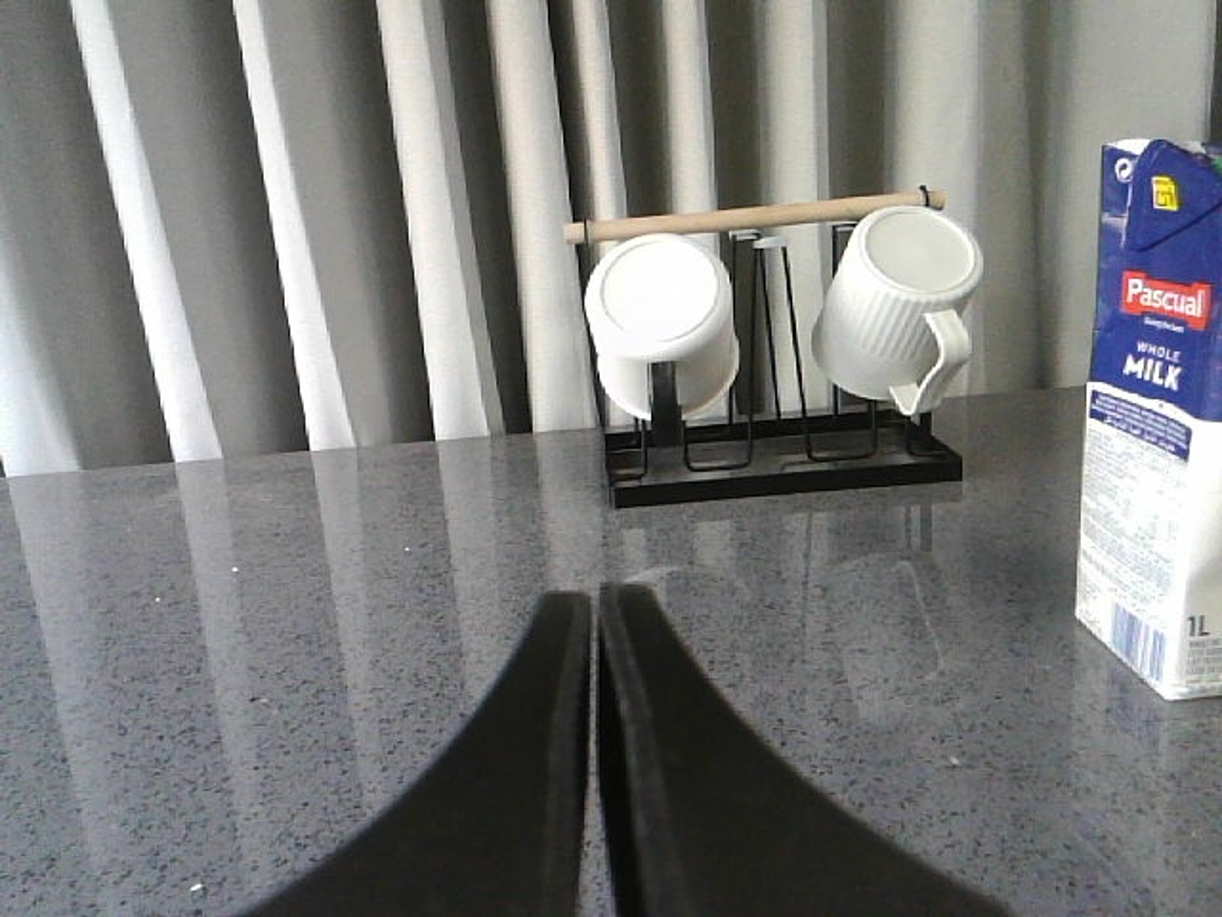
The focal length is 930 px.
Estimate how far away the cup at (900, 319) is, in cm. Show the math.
Real span ~ 11.9 cm
Edge pixels: (868, 398), (943, 214)
Apparent span = sqrt((943 - 868)**2 + (398 - 214)**2) = 199 px
Depth = focal length * real span / apparent span = 930 * 11.9 / 199 = 55.6 cm
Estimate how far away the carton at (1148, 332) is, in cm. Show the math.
Real span ~ 20.2 cm
Edge pixels: (1148, 142), (1148, 682)
Apparent span = 682 - 142 = 540 px
Depth = focal length * real span / apparent span = 930 * 20.2 / 540 = 34.8 cm
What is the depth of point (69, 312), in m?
0.775
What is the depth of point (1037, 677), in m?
0.373
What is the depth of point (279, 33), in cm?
69.3
